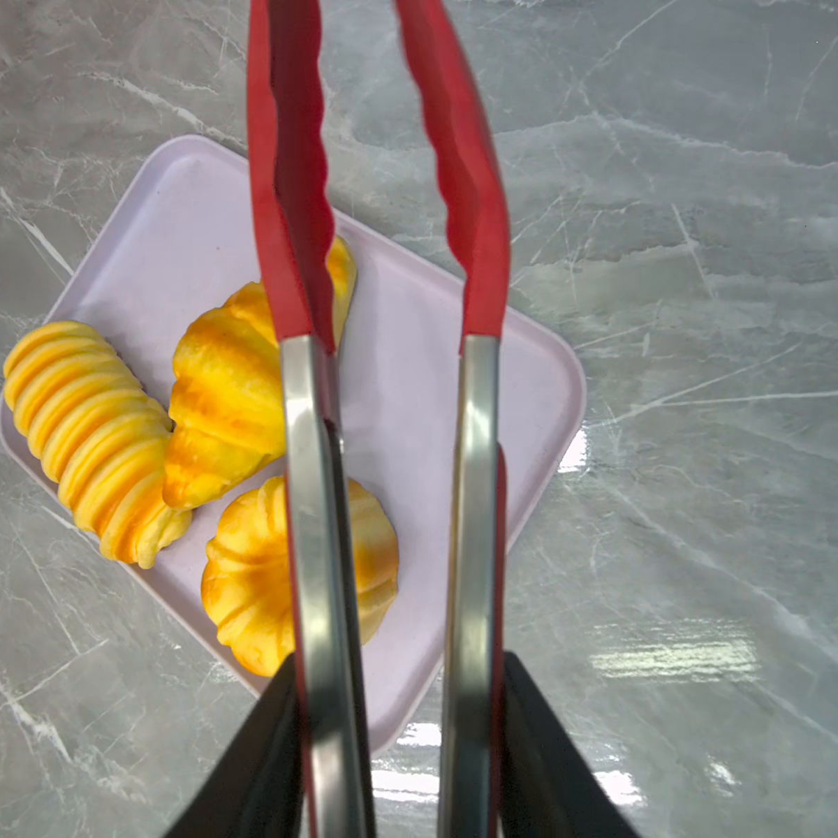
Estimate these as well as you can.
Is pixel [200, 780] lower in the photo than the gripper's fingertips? yes
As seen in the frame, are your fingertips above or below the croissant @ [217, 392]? below
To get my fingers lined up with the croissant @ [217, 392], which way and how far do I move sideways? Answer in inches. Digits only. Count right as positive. -3.4
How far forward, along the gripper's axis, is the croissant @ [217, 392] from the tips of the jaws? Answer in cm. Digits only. 13.2
